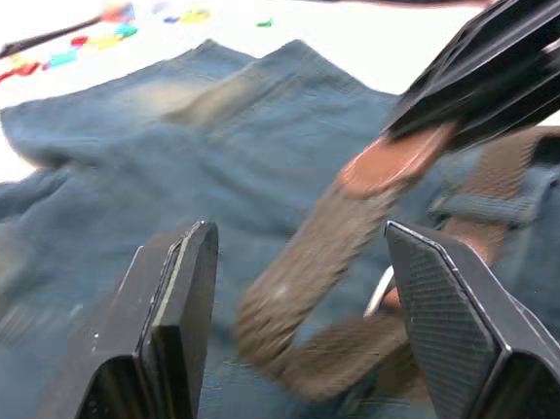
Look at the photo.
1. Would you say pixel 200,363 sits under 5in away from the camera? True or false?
True
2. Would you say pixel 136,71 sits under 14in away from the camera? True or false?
False
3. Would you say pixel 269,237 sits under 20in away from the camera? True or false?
True
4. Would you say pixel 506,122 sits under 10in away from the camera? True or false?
True
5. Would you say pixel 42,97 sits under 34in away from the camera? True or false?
True
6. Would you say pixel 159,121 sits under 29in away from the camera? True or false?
True
